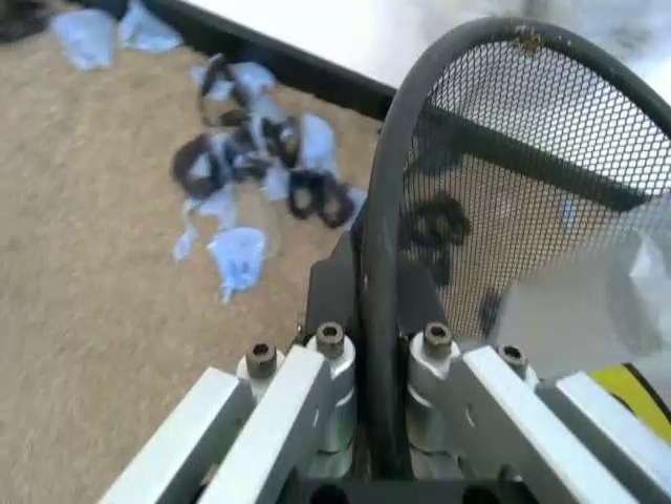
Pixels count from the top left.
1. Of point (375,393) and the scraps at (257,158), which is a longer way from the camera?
The scraps at (257,158).
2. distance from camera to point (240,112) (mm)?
~414 millimeters.
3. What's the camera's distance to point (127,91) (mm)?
~379 millimeters.
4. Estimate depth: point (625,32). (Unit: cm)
~28.6 centimeters.
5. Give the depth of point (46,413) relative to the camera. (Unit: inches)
~11.9 inches.
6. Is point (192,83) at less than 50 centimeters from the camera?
Yes.
